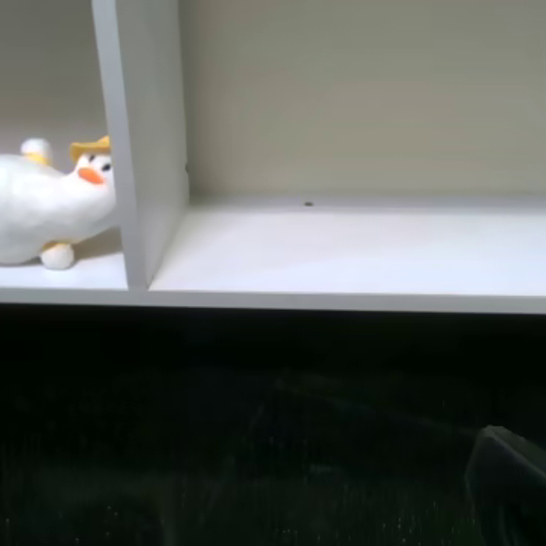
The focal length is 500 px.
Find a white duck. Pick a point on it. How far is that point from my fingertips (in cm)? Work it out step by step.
Where the fingertips would meet: pixel (235, 430), depth ~ 9.9 cm
White duck: pixel (35, 210), depth ~ 33.4 cm
Ahead = object depth - fingertip depth = 33.4 - 9.9 = 23.5 cm
Right of the fingertips ~ -13.4 cm
Down from the fingertips ~ -7.6 cm
Straight-line distance = sqrt(ahead**2 + right**2 + down**2) = sqrt(23.5**2 + (-13.4)**2 + (-7.6)**2) = 28.1 cm
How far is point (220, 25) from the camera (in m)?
0.418
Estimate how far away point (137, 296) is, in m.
0.324
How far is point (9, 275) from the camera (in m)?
0.342
